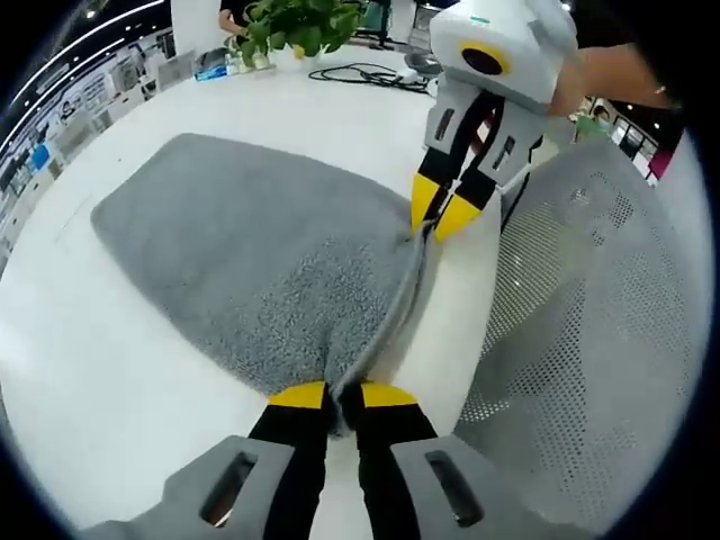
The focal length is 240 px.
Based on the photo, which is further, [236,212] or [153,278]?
[236,212]

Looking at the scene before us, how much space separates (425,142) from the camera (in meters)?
0.170

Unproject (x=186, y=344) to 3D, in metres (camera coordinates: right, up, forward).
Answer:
(-0.113, -0.047, 0.127)

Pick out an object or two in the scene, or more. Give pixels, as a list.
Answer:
- white table [101, 394]

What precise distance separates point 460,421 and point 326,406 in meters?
0.095

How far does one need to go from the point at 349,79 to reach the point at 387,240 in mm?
521

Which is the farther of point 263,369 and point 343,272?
point 343,272

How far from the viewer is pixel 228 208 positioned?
18.0 centimetres

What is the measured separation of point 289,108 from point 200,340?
36.8 centimetres

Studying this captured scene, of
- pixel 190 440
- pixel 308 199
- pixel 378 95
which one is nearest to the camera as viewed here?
pixel 190 440

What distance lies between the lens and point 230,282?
0.480 feet

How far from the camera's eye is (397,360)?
139mm

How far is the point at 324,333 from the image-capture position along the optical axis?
0.137 meters

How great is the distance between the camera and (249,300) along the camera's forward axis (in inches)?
5.58

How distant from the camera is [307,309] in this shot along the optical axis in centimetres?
14.3

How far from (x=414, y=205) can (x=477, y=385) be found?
0.149 meters

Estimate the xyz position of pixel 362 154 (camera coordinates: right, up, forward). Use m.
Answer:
(0.011, 0.136, 0.247)

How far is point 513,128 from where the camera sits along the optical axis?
122 millimetres
